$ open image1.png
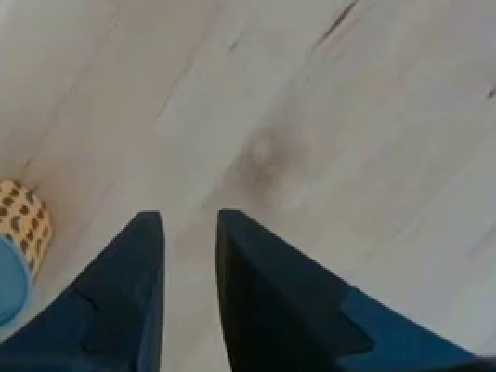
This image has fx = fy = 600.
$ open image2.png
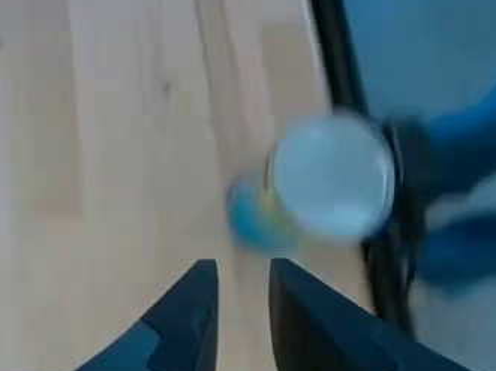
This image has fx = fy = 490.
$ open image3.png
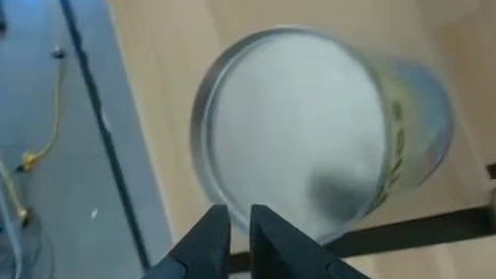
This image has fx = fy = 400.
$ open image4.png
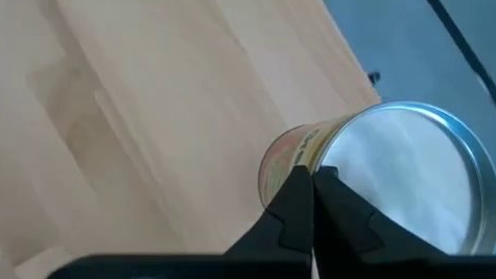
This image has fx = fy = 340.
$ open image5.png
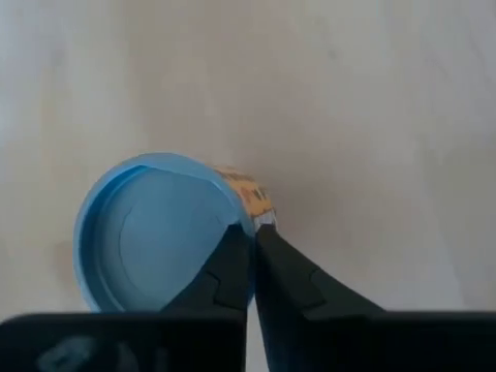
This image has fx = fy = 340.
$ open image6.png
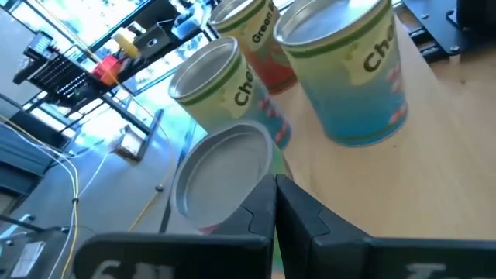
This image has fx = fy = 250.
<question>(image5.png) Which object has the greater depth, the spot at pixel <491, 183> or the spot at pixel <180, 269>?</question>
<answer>the spot at pixel <491, 183></answer>
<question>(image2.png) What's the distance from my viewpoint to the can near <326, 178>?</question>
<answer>approximately 25.1 cm</answer>
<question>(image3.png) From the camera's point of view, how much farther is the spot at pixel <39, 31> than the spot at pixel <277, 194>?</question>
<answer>approximately 204.0 cm</answer>
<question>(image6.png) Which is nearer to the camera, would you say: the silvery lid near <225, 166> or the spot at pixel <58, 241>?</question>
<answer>the silvery lid near <225, 166></answer>
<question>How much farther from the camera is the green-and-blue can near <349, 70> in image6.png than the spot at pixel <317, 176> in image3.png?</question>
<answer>2.3 cm</answer>
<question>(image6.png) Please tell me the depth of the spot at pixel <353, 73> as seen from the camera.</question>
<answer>approximately 14.5 cm</answer>
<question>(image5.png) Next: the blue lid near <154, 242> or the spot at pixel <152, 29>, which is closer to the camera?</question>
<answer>the blue lid near <154, 242></answer>
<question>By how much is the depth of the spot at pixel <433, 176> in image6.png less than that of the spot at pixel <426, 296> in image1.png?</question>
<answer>22.7 cm</answer>
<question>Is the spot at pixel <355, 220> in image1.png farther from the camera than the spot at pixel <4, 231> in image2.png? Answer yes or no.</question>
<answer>yes</answer>
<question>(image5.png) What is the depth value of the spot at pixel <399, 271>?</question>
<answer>approximately 16.8 cm</answer>
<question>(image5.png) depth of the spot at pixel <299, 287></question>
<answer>approximately 6.7 cm</answer>
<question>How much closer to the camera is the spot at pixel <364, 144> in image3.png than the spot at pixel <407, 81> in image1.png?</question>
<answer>21.3 cm</answer>
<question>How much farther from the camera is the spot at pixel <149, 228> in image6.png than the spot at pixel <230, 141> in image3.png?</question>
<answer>174.6 cm</answer>
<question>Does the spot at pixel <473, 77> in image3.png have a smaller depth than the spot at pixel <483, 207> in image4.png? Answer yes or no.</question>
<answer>no</answer>
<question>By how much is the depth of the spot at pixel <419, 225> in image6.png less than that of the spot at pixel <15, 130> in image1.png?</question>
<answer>16.9 cm</answer>
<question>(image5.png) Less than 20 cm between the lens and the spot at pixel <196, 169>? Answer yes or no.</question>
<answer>yes</answer>
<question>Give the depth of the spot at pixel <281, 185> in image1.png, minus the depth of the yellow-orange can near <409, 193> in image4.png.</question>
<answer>21.5 cm</answer>
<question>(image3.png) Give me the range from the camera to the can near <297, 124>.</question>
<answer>approximately 12.4 cm</answer>
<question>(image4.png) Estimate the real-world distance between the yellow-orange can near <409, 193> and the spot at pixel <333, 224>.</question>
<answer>approximately 7.2 cm</answer>
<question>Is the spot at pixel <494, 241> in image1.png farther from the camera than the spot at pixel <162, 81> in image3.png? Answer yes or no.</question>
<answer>yes</answer>
